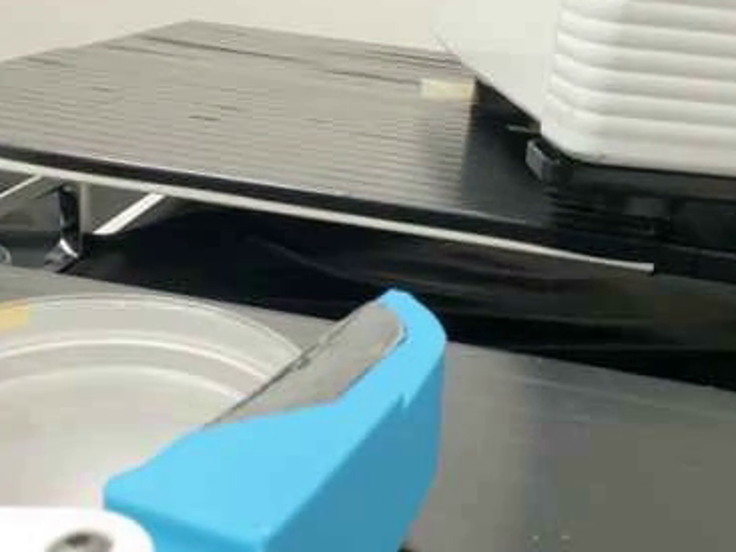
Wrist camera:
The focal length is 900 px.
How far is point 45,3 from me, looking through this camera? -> ~46.6 in
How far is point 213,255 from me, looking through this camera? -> ~27.4 in
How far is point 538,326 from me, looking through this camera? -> ~26.4 in
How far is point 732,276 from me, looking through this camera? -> ~14.3 in
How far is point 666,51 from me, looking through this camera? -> ~11.3 in
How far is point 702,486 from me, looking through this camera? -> ~7.6 in
